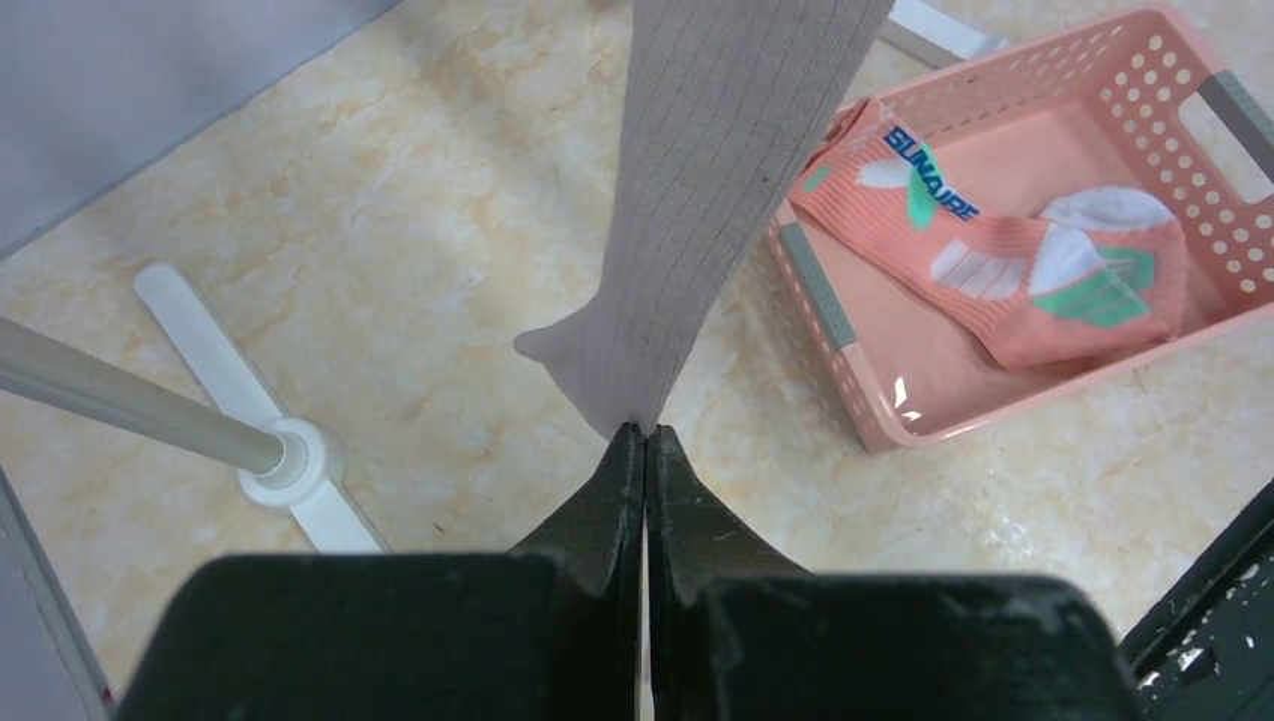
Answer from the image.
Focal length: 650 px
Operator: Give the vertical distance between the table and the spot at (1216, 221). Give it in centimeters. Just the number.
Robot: 3.3
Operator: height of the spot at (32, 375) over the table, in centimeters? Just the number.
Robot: 20.6
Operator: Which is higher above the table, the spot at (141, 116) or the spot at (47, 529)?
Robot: spot at (141, 116)
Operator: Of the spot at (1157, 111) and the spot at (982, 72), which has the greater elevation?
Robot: spot at (982, 72)
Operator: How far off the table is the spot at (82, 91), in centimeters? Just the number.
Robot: 5.6
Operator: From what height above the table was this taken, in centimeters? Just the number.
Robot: 41.9
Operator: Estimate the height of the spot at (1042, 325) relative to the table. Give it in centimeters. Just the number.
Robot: 3.0
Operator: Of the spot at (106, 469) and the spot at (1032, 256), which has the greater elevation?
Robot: spot at (1032, 256)
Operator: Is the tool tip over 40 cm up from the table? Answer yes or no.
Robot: no
